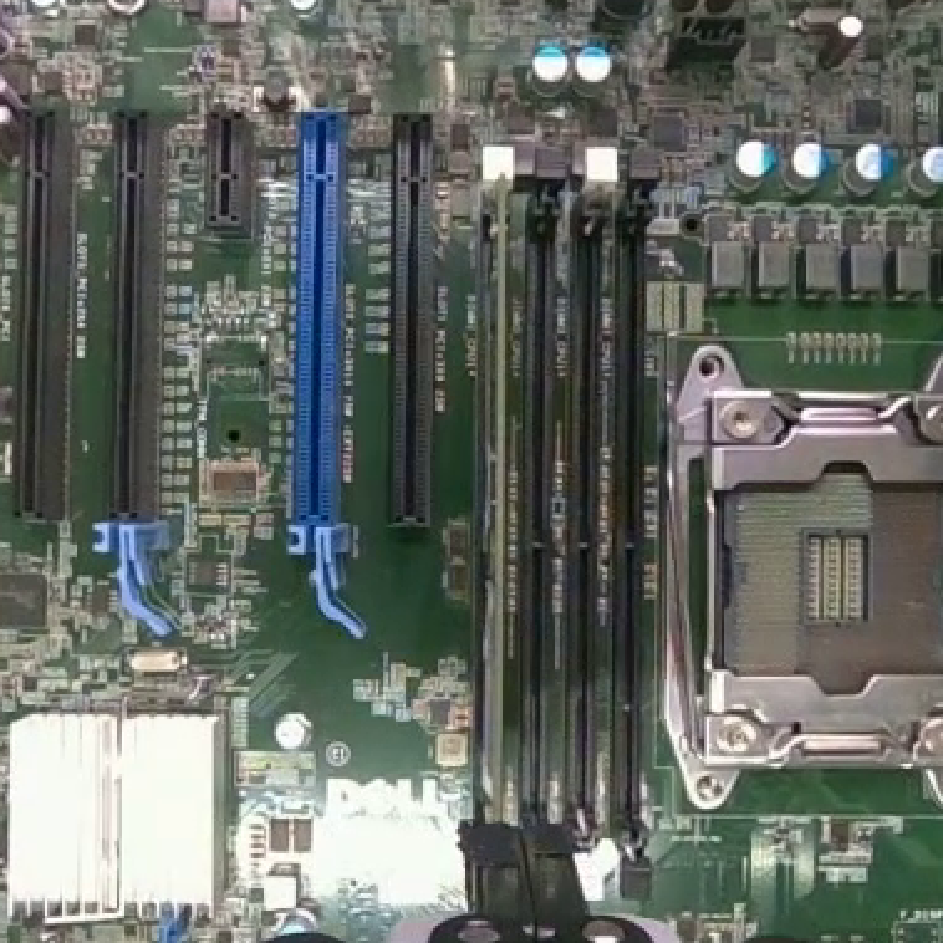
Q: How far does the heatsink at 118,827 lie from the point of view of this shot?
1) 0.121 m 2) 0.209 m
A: 2) 0.209 m
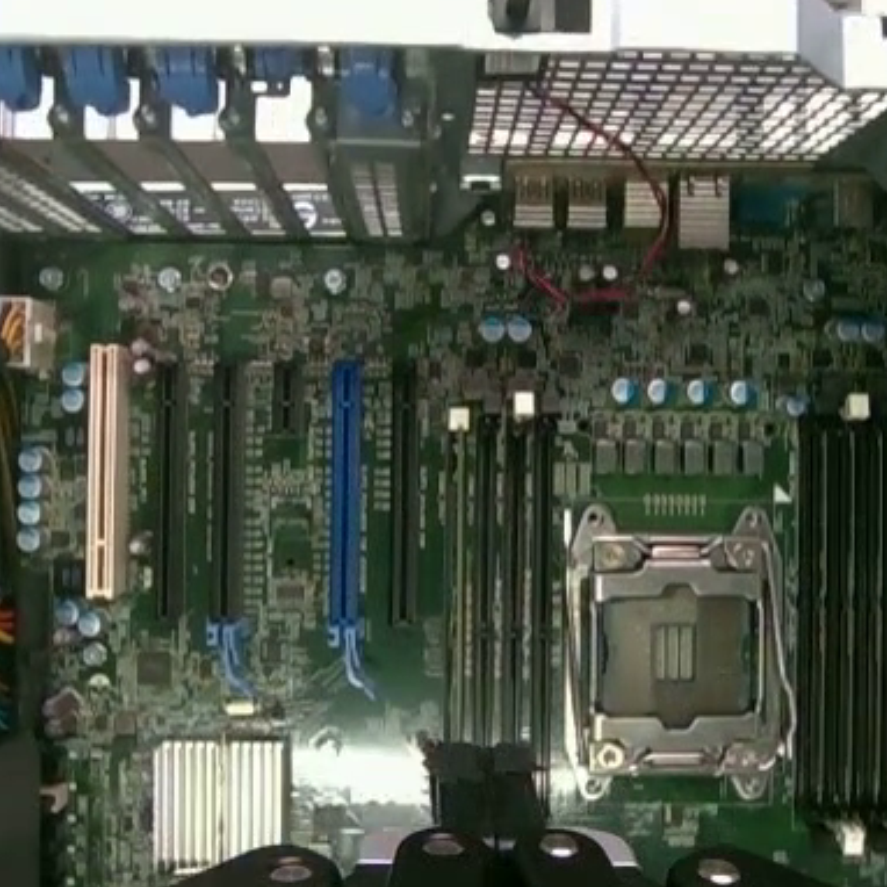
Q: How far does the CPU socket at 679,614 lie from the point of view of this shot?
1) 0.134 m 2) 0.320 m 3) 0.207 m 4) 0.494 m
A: 2) 0.320 m
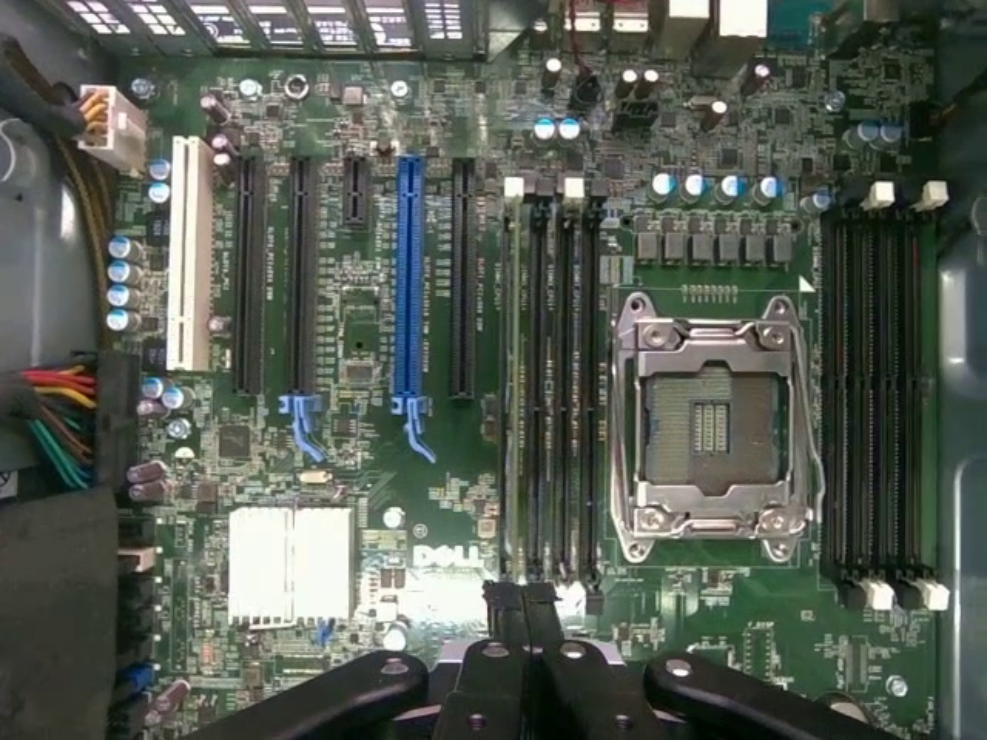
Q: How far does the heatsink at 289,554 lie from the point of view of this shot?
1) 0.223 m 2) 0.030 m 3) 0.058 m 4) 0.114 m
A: 1) 0.223 m
